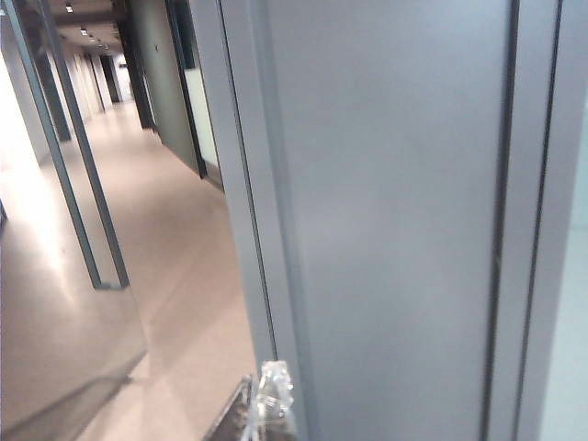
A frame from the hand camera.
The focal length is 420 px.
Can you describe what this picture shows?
It shows a large grey panel beside a glass door with long vertical handle bars, and a long indoor corridor stretching away on the left.
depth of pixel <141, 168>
206.5 inches
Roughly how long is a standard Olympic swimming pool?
50 metres
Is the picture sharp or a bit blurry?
The picture is a bit soft and blurry, with a very bright area on the left.
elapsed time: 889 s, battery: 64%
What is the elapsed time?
889 s
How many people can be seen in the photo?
None
